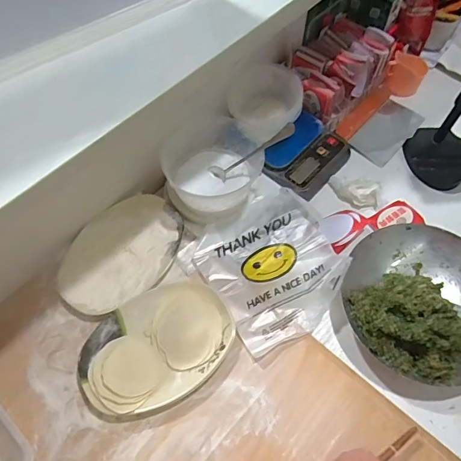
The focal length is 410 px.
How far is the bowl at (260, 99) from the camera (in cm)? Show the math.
Opposite edges: (234, 123), (298, 76)
Actual span parallel to the image plane ≈ 12.5 cm
Span in the image = √((298 - 234)² + (123 - 76)²) = 79 px
Depth = focal length · actual span / span in the image = 410 · 12.5 / 79 = 64.9 cm
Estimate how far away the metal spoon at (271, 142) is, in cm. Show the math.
Opposite edges: (213, 175), (295, 130)
Actual span parallel to the image plane ≈ 13.4 cm
Span in the image = √((295 - 213)² + (175 - 130)²) = 94 px
Depth = focal length · actual span / span in the image = 410 · 13.4 / 94 = 58.4 cm
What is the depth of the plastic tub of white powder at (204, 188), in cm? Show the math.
Opposite edges: (210, 113), (210, 224)
Actual span parallel to the image plane ≈ 16.8 cm
Span in the image = 224 - 113 = 111 px
Depth = focal length · actual span / span in the image = 410 · 16.8 / 111 = 62.1 cm
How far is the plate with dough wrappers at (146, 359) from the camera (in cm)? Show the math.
Opposite edges: (82, 396), (225, 305)
Actual span parallel to the image plane ≈ 21.7 cm
Span in the image = √((225 - 82)² + (396 - 305)²) = 169 px
Depth = focal length · actual span / span in the image = 410 · 21.7 / 169 = 52.6 cm
